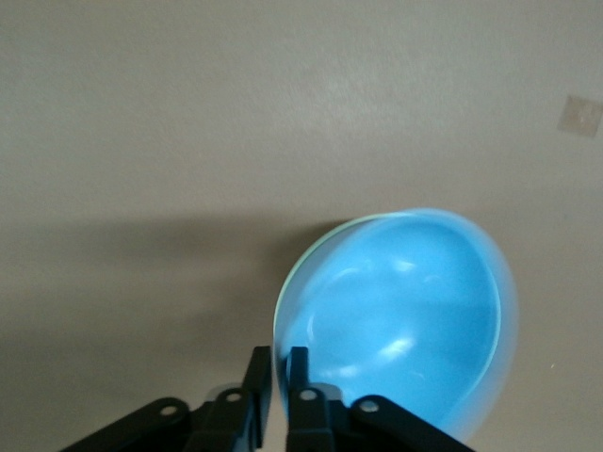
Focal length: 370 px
How far back from the lens is the blue bowl at pixel (406,319)? I need it in meters. Digits only.
=> 0.188
How far back from the lens is the spot at (487,36)? I need it in meters. Digits only.
=> 0.238
How far back from the lens is the spot at (92,45)? I need it in meters. Digits only.
=> 0.222
